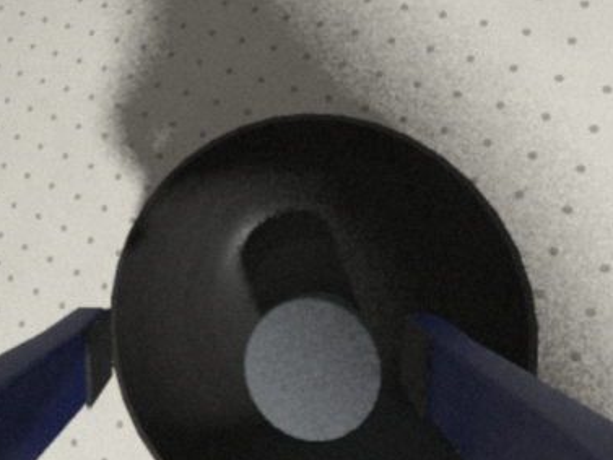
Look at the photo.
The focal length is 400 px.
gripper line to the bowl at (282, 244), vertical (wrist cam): 8mm up
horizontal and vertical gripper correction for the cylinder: 21mm to the right, 21mm down
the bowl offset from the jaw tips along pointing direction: 108mm
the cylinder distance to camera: 153mm
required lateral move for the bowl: Right
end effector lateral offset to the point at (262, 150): 2mm to the right
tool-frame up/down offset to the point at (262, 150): 62mm up
